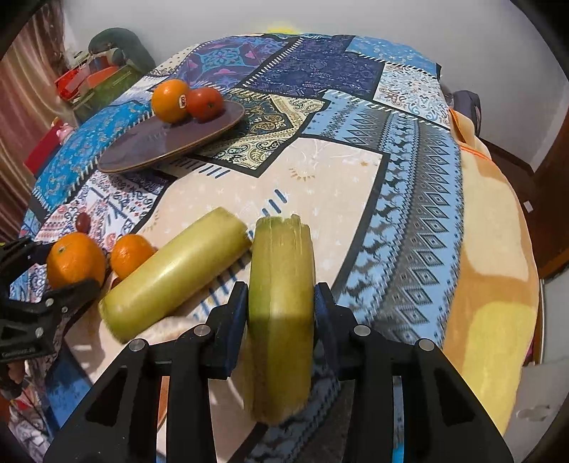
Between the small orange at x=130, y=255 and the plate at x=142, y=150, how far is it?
0.175 metres.
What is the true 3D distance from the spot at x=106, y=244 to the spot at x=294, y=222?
0.173 metres.
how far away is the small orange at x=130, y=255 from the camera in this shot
0.124 metres.
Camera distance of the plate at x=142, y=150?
0.226 metres.
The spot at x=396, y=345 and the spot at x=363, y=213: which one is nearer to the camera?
The spot at x=396, y=345.
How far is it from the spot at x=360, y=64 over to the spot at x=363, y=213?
0.326 metres.
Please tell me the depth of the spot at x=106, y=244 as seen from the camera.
0.159 metres.
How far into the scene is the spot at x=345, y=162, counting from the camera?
0.179 metres.
